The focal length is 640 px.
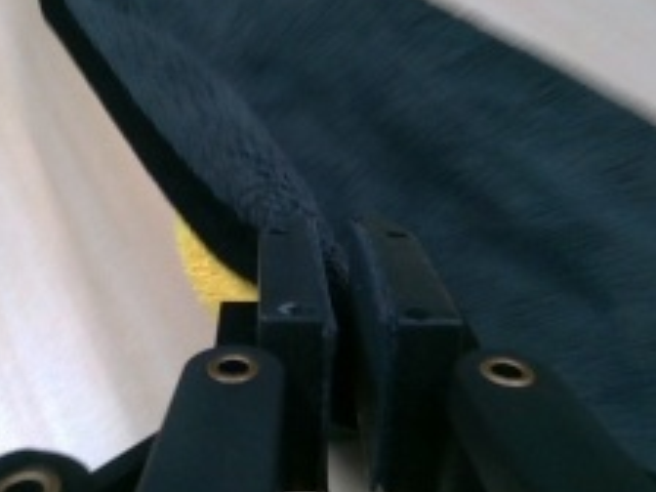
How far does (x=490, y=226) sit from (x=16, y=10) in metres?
0.230

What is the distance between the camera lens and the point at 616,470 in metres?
0.059

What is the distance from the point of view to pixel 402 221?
20.6 cm

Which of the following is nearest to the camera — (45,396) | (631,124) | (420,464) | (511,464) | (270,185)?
(511,464)

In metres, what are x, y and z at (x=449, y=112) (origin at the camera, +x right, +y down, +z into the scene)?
(0.043, -0.048, 0.230)

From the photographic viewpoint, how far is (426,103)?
0.232m

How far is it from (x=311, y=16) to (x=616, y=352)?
170 millimetres

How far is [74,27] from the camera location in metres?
0.214

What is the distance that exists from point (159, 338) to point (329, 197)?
0.229ft

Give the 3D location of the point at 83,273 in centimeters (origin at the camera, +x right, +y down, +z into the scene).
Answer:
(-7.9, 0.9, 19.8)

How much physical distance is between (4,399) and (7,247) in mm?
54

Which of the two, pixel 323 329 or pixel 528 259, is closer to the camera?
pixel 323 329

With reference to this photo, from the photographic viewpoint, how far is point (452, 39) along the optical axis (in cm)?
25.4

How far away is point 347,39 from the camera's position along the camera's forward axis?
0.832 ft

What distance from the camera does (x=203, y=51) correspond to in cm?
23.9

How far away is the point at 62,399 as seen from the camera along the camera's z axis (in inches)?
6.87

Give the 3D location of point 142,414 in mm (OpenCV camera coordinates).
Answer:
(-52, 47, 174)

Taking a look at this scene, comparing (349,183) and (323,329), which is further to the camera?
(349,183)

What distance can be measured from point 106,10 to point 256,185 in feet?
0.394

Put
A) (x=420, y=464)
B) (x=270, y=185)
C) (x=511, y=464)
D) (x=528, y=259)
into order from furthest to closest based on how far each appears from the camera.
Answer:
(x=528, y=259) → (x=270, y=185) → (x=420, y=464) → (x=511, y=464)

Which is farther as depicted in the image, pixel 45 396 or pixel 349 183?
pixel 349 183

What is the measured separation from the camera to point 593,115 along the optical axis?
0.754 feet
